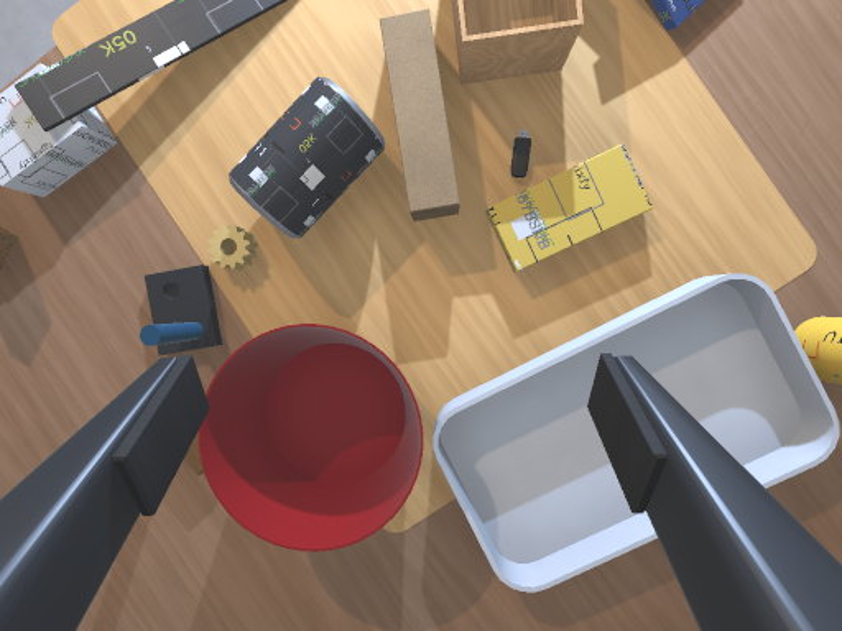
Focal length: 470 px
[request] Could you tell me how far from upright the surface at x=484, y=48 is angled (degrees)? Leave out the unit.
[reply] 0
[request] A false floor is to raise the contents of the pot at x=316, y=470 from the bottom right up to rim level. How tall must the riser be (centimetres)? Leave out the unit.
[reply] 8
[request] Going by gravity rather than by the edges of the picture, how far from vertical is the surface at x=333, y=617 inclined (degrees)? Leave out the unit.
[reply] 90
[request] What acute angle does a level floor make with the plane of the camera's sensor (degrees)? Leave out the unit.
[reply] 4
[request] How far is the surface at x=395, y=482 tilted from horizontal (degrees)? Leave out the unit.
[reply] 77
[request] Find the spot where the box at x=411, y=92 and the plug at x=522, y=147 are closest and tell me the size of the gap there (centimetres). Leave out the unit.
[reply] 5
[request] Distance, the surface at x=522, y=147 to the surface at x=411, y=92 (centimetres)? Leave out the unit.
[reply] 10
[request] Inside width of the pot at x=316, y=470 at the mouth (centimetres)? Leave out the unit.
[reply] 16
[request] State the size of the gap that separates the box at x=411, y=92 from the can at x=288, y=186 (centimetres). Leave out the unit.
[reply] 1
